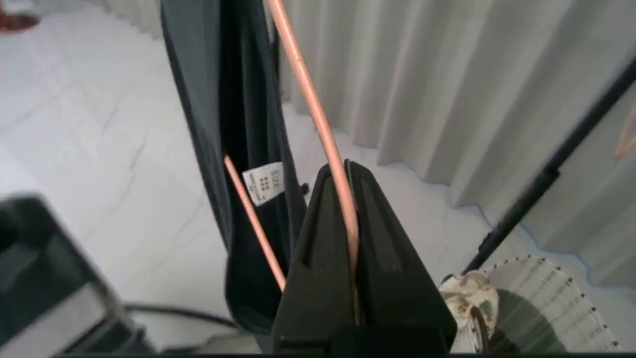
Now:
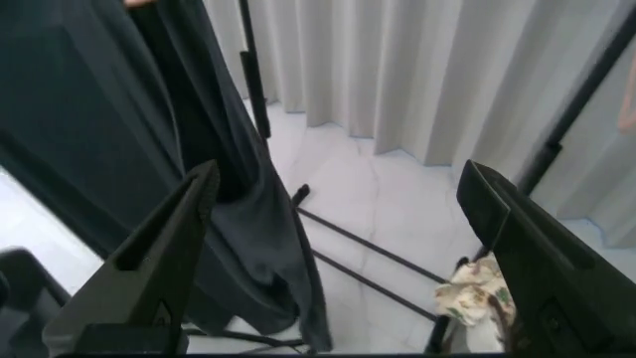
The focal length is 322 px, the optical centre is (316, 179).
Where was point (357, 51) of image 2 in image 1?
[374, 61]
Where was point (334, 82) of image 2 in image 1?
[347, 89]
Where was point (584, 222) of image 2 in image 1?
[571, 257]
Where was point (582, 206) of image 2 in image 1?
[572, 241]
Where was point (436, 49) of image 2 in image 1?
[451, 70]
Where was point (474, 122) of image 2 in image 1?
[478, 146]
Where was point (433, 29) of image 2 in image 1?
[450, 50]
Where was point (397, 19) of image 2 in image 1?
[416, 36]
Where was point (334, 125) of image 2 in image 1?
[341, 131]
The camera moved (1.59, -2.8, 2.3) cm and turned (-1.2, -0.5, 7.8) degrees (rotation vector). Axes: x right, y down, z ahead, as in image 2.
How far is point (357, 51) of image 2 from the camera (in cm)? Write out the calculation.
In image 1: (374, 61)
Lens distortion: small
Without the rotation = (374, 61) rotated by (1.2, 0.5, -7.8) degrees = (360, 46)
Disparity in y = 46 − 51 = -5 px, too small to triangulate
Depth ≈ 134.2 cm
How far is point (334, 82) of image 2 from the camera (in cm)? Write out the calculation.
In image 1: (347, 89)
Lens distortion: small
Without the rotation = (347, 89) rotated by (1.2, 0.5, -7.8) degrees = (337, 78)
Disparity in y = 78 − 82 = -4 px, too small to triangulate
Depth ≈ 157.3 cm
